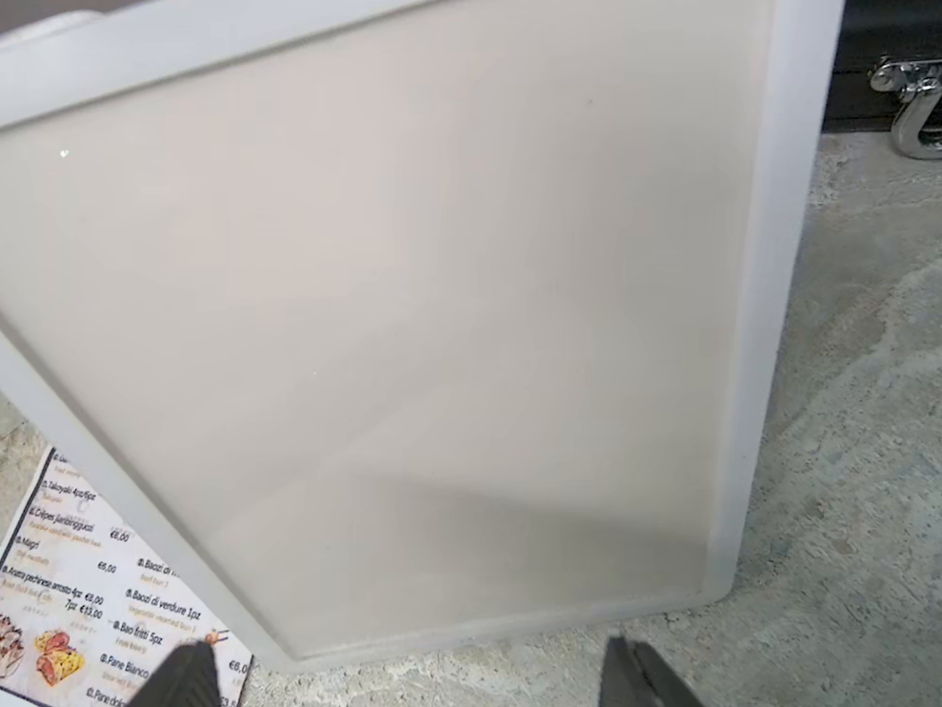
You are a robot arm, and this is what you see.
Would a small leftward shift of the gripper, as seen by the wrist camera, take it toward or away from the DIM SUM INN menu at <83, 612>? toward
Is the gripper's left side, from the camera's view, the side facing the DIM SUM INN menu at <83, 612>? yes
